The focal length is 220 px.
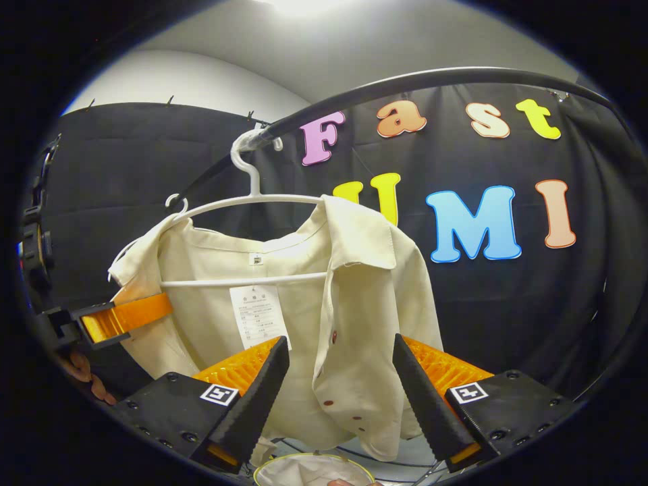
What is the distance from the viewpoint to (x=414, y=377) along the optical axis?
3.38 inches

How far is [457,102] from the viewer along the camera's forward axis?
65.2cm

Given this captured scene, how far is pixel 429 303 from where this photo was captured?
0.24m

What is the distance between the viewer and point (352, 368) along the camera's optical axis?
8.66 inches

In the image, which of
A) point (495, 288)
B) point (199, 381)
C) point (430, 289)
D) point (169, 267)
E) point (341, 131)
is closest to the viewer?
point (199, 381)

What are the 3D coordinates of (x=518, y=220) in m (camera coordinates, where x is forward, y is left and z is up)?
(0.575, -0.739, 0.106)

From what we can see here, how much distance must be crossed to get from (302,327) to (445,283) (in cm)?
71.4

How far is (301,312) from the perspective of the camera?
24.2 cm

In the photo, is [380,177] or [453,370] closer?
[453,370]

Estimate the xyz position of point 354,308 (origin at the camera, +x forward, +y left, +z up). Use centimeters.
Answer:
(21.2, -3.0, -7.6)

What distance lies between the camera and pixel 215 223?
112.5 centimetres

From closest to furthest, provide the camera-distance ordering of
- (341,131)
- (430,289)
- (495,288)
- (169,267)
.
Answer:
(169,267) → (430,289) → (495,288) → (341,131)

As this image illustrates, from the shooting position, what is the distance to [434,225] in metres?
0.75

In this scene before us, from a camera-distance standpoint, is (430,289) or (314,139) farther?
(314,139)

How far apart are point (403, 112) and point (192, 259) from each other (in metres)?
1.05

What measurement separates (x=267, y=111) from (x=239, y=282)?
2576 millimetres

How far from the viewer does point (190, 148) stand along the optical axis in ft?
3.21

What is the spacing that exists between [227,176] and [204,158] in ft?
0.70

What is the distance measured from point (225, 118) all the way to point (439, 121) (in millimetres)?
1249

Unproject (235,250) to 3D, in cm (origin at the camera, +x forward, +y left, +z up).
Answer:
(23.0, 10.0, -0.9)

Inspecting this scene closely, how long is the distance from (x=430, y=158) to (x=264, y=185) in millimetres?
869

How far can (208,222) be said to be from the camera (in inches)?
44.48
